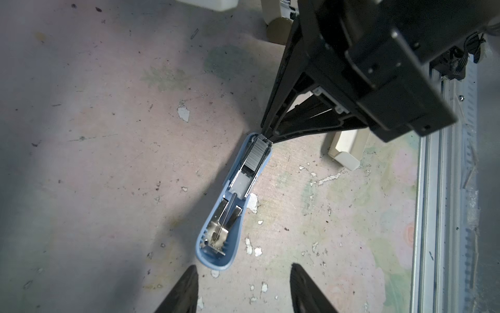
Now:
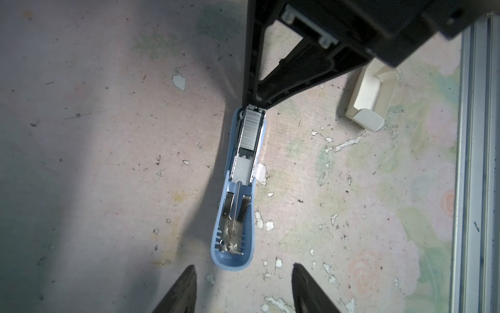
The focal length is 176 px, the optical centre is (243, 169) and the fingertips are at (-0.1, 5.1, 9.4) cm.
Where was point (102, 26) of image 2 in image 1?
[114, 56]
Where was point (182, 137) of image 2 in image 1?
[182, 165]
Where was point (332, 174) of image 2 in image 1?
[315, 205]
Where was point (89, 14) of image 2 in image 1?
[102, 43]
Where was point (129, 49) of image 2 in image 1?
[139, 80]
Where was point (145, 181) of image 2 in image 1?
[144, 205]
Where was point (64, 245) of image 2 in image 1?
[53, 268]
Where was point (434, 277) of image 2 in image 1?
[397, 301]
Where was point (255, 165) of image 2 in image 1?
[250, 190]
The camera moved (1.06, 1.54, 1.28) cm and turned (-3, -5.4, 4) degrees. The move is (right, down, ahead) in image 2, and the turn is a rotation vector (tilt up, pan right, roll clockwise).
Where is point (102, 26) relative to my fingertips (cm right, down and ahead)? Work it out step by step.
In image 1: (114, 56)
Lens distortion: small
Corrected for the turn = (114, 56) rotated by (3, 5.4, -4) degrees = (127, 59)
Parallax in y = 59 - 26 = 33 px
Pixels from centre = 59 - 169 = -110 px
Depth = (focal length * move down - pixels from centre * move ahead) / parallax = (176 * 1.54 - (-110) * 1.28) / 33 = (271.04 - (-140.8)) / 33 = 411.84 / 33 = 12.5 cm
Right of the camera: about -10.0 cm
Down from the camera: about -9.6 cm
Offset = (right, down, depth) - fingertips = (-10.0, -9.6, 12.5) - (-0.1, 5.1, 9.4) = (-9.9, -14.7, 3.1) cm
Between the fingers? no
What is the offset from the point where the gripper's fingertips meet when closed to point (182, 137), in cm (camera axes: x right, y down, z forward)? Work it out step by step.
In image 1: (182, 165)
Lens distortion: small, but non-square pixels can throw off triangulation
Depth by eye: about 13.8 cm
Right of the camera = (x - centre x) * depth / focal length = (182 - 243) * 13.8 / 176 = -4.8 cm
Down from the camera = (y - centre y) * depth / focal length = (137 - 169) * 13.8 / 176 = -2.5 cm
Offset = (right, down, depth) - fingertips = (-4.8, -2.5, 13.8) - (-0.1, 5.1, 9.4) = (-4.7, -7.6, 4.4) cm
Between the fingers? no
